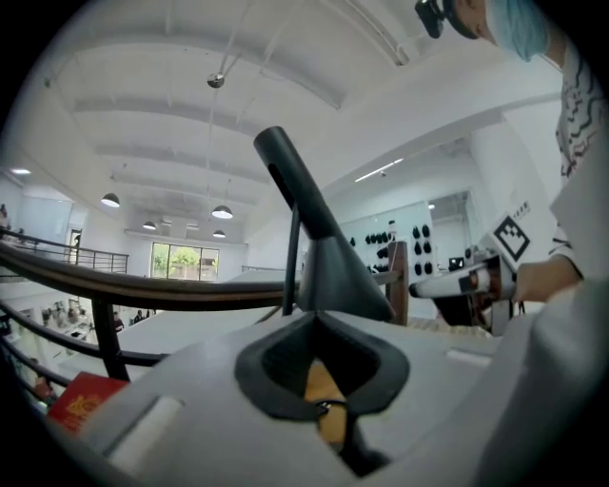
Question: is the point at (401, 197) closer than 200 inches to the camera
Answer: Yes.

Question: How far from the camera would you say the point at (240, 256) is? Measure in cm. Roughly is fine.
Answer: Depth: 704 centimeters.

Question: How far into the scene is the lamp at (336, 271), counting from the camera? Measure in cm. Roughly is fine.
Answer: It's 19 centimeters away.

